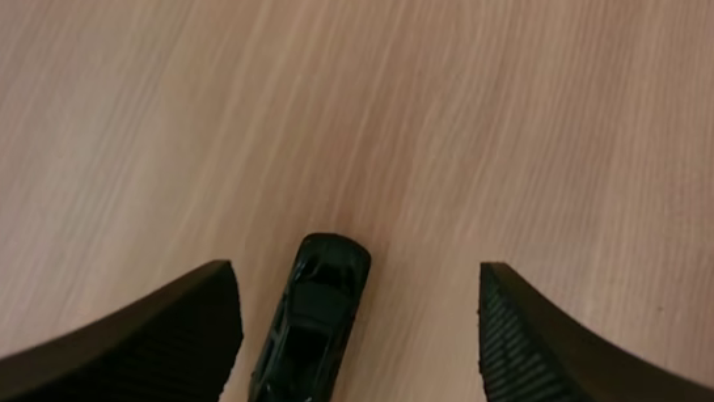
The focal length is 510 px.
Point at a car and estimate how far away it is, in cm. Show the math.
Location: (308, 333)
Opposite edges: (272, 322), (345, 346)
Span in pixels = √((345 - 272)² + (346 - 322)²) = 77 px
Actual span ≈ 2.7 cm
Distance = focal length × actual span / span in pixels = 510 × 2.7 / 77 = 17.9 cm
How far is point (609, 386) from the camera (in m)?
0.065
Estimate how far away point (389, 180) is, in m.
0.207
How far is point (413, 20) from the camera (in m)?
0.220
